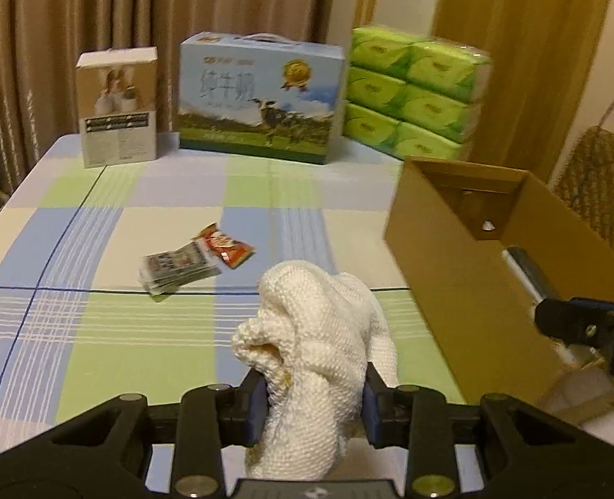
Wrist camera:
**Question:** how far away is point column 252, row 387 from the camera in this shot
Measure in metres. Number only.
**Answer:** 0.117

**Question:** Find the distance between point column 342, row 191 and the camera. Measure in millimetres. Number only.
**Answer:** 675

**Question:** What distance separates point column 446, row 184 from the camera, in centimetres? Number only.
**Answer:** 53.0

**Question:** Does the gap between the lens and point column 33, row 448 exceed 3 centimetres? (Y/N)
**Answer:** Y

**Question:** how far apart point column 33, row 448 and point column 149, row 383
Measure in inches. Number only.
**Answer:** 12.1

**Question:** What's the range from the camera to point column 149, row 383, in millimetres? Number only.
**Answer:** 340

